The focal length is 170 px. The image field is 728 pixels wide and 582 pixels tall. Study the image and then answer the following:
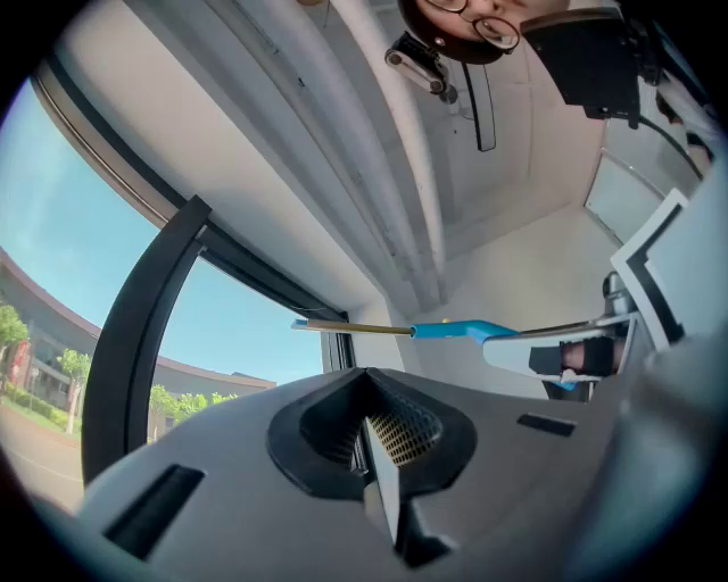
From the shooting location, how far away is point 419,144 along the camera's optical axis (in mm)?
545

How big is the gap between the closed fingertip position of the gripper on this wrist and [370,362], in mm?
824

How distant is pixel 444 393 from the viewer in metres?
0.07

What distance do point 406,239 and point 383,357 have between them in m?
0.66

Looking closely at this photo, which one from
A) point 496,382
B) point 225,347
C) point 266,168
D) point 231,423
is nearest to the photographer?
point 231,423

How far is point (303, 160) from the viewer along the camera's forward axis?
0.54 metres

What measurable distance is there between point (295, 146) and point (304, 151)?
39 mm

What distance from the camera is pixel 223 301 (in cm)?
56.0

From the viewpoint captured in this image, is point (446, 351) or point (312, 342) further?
point (446, 351)

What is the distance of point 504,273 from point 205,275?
8.055ft

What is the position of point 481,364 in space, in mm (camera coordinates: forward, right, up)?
(1389, 1127, -759)

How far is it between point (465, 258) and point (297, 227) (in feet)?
6.71

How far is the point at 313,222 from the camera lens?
54.2 centimetres

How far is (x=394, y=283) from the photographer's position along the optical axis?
131.4 centimetres

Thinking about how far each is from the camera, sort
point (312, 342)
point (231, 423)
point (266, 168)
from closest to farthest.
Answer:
point (231, 423) < point (266, 168) < point (312, 342)

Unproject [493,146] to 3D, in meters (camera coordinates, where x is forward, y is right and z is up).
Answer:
(1.141, 1.233, 1.353)

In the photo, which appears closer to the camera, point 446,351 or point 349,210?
point 349,210

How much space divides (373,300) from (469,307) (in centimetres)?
126.8

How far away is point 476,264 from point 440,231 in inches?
49.80

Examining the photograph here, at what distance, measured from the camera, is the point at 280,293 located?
0.63m

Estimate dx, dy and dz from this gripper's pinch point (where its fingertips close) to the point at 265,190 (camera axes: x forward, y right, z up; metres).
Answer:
(0.312, -0.298, 0.333)

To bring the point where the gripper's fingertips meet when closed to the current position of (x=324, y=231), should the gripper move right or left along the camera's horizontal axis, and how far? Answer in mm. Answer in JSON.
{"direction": "left", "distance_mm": 149}

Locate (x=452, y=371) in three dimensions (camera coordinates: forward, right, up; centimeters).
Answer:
(149.0, 86.0, -84.4)

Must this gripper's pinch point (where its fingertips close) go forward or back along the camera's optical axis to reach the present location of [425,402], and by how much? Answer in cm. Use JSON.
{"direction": "back", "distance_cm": 4.6}

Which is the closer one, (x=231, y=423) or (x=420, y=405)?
(x=231, y=423)

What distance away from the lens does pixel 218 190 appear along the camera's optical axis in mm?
378

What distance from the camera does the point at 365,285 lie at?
34.43 inches
